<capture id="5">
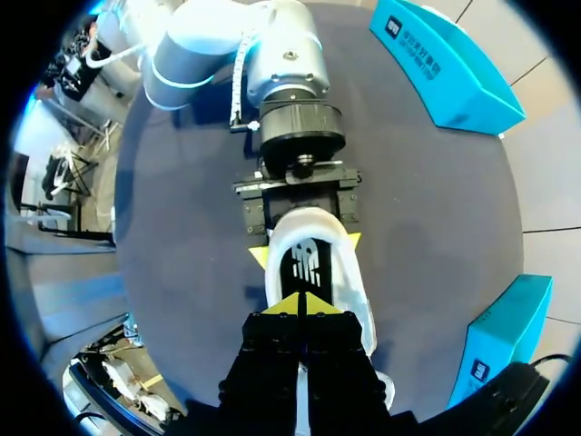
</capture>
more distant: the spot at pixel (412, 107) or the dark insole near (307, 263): spot at pixel (412, 107)
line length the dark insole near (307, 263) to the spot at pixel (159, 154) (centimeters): 30.2
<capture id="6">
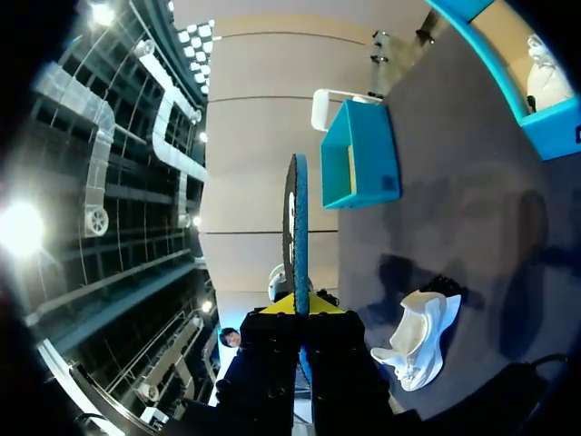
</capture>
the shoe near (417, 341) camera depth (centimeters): 26.5
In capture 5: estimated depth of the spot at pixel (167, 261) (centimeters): 23.2
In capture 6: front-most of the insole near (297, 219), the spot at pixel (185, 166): insole near (297, 219)
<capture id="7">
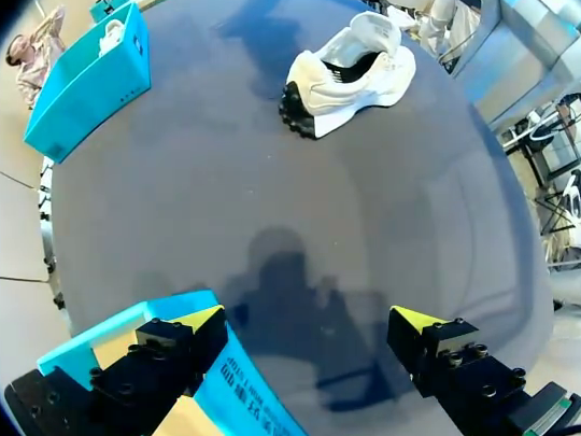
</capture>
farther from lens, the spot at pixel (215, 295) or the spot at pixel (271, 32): spot at pixel (271, 32)
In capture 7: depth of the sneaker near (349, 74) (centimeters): 30.0
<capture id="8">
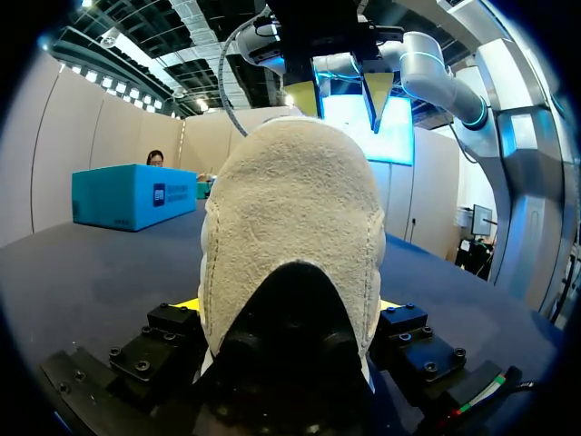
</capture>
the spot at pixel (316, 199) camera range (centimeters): 6.2
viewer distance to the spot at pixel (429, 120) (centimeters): 267.4
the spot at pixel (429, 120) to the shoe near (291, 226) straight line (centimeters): 435.5
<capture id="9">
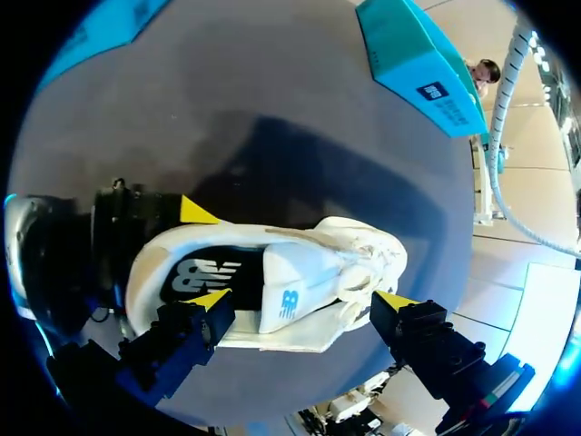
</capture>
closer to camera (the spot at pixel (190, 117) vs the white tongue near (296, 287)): white tongue near (296, 287)
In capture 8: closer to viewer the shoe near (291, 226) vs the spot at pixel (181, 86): shoe near (291, 226)
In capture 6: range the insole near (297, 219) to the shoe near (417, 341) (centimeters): 36.0
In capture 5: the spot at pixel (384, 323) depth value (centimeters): 23.8
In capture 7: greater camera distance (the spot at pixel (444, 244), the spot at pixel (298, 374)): spot at pixel (444, 244)
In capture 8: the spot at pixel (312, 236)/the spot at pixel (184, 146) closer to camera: spot at pixel (312, 236)
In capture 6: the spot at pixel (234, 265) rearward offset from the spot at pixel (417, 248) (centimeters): 145.6
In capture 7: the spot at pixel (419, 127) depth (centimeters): 32.9
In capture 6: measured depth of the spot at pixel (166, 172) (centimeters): 413.0
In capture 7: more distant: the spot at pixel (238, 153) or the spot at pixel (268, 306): spot at pixel (238, 153)
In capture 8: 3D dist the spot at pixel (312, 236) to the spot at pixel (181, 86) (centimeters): 603.8
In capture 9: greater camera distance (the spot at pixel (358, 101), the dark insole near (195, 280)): spot at pixel (358, 101)
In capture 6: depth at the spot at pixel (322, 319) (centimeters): 8.1
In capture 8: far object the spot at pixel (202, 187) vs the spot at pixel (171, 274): spot at pixel (202, 187)
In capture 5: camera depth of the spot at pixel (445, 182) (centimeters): 25.9
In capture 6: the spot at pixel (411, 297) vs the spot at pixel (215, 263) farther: spot at pixel (215, 263)
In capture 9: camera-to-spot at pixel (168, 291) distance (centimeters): 11.7
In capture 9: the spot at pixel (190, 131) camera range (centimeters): 15.3
